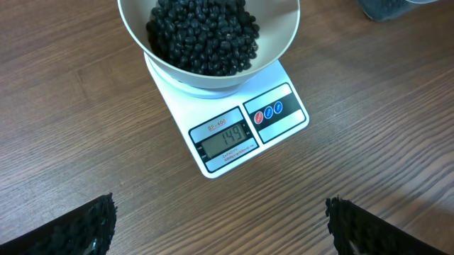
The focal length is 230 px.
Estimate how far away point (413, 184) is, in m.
0.314
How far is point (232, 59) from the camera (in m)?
0.257
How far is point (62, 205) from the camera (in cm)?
24.5
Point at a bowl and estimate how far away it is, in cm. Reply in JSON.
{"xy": [277, 13], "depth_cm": 25.5}
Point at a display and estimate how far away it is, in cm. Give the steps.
Pixel: (232, 135)
Endpoints: (205, 151), (243, 130)
Span in pixels = √((243 - 205)² + (151 - 130)²) = 43 px
Real span ≈ 5.0 cm
Depth = focal length · real span / span in pixels = 230 · 5.0 / 43 = 26.7 cm
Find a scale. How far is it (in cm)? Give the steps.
Pixel: (235, 120)
Endpoints: (175, 119), (279, 63)
Span in pixels = √((279 - 175)² + (119 - 63)²) = 118 px
Real span ≈ 14.9 cm
Depth = focal length · real span / span in pixels = 230 · 14.9 / 118 = 29.0 cm
